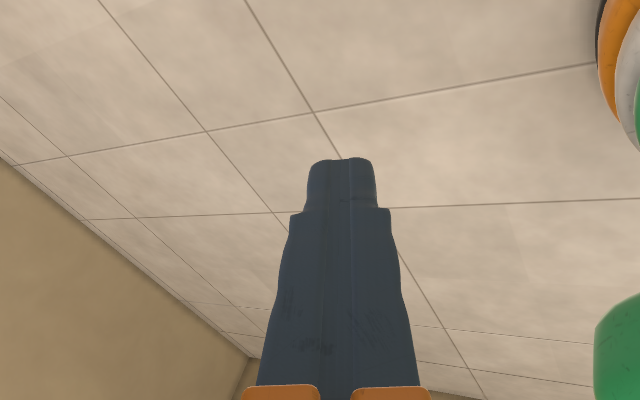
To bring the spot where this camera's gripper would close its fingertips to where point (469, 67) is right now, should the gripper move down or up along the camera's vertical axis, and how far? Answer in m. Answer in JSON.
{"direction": "up", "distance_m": 0.200}

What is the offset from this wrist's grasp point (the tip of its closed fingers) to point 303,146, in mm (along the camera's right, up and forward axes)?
(-44, 109, 860)

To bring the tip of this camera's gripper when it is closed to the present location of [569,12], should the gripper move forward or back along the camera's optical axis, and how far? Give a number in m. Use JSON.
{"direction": "forward", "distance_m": 0.461}

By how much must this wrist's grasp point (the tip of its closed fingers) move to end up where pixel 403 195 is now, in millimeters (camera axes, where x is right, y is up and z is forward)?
(176, 3, 877)

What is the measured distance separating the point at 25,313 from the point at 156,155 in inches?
34.05

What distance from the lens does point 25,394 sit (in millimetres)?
1631

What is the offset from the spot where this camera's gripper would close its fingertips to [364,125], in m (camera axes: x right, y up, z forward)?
(0.078, 0.137, 0.750)

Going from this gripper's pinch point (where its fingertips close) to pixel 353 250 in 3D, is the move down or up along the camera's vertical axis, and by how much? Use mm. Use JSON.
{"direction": "down", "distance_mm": 19}

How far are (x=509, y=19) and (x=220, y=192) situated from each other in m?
0.863

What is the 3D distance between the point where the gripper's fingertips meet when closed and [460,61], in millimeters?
644

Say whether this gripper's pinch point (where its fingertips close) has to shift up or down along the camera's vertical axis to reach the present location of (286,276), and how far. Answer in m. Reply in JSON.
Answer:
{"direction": "down", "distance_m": 0.024}

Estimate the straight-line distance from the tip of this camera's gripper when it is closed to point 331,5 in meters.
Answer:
0.642

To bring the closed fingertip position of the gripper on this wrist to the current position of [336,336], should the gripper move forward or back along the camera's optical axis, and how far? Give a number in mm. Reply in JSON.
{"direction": "back", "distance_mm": 79}

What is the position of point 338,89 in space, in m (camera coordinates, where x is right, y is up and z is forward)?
(0.034, 0.202, 0.868)

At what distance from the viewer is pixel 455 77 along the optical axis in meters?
0.765

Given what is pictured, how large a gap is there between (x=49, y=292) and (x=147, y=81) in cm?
108.2

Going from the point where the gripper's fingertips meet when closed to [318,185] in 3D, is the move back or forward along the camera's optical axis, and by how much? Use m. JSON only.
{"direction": "back", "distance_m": 0.022}

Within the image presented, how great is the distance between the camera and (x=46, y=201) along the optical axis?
1.718 metres

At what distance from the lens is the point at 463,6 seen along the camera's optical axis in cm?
67.0

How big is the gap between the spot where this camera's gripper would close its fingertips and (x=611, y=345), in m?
0.332
